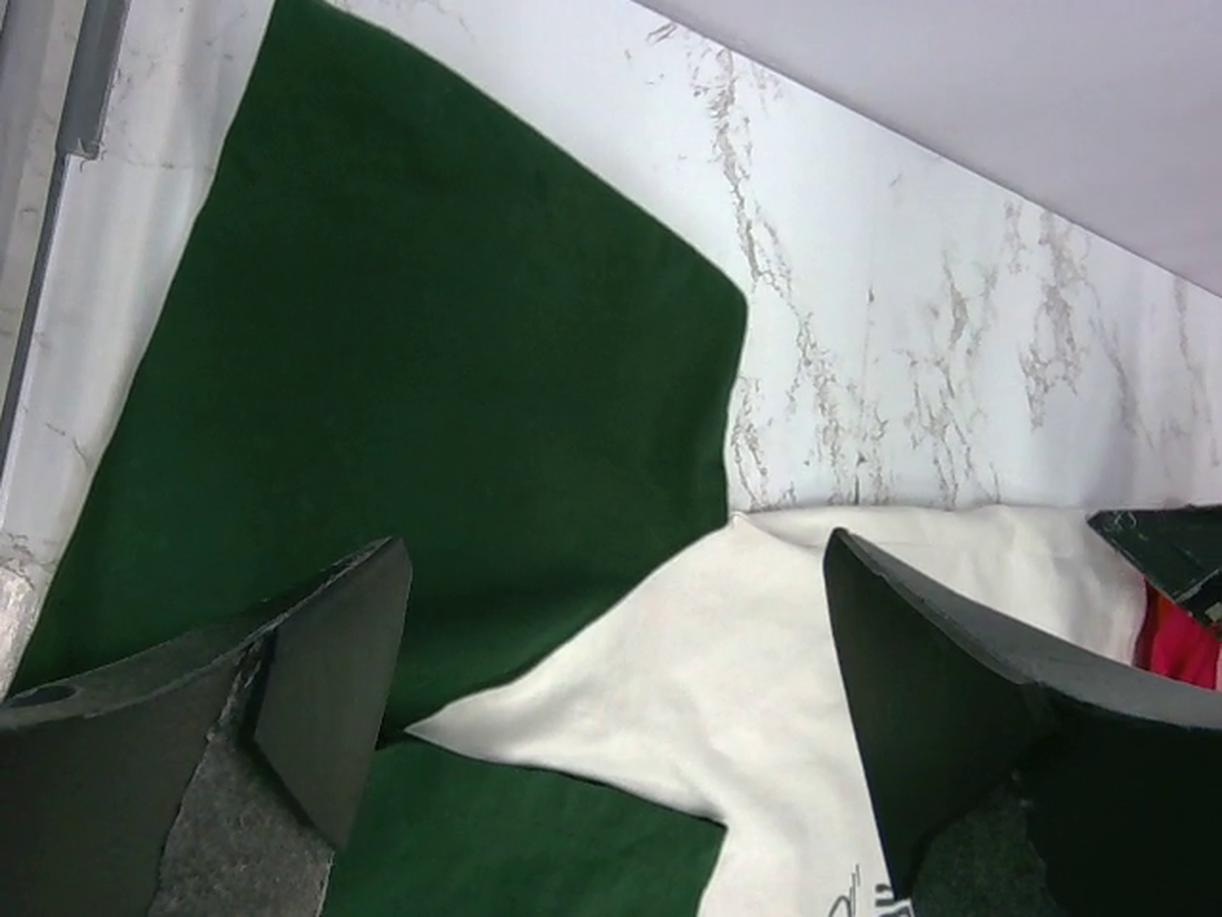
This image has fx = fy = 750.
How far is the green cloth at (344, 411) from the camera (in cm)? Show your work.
Real span ≈ 20.7 cm
Edges: (154, 338), (684, 543)
Span in pixels = sqrt((684 - 154)^2 + (543 - 338)^2) = 568 px
Distance from the camera = focal length * real span / span in pixels = 750 * 20.7 / 568 = 27.3 cm
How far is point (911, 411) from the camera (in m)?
0.40
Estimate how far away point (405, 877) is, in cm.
25.6
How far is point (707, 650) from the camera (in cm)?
32.9
